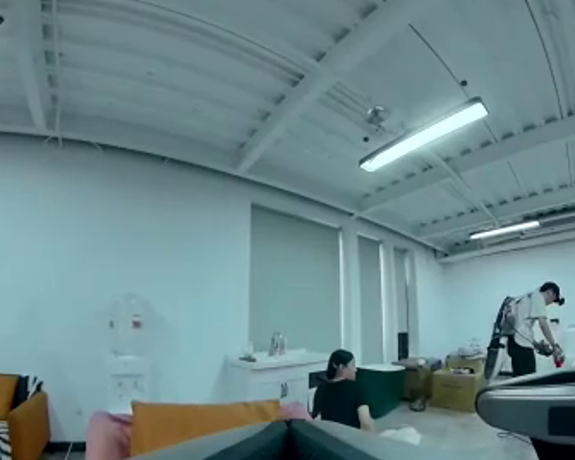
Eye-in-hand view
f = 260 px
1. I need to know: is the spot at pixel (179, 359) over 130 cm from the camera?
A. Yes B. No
A
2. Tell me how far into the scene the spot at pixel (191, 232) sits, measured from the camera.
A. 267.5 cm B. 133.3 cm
A
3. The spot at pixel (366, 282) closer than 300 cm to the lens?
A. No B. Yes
A
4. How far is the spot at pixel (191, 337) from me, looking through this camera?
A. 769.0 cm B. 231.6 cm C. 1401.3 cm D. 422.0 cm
B
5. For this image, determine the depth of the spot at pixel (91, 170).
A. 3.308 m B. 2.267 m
B
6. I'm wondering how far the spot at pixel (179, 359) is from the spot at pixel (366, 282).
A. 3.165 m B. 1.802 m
A
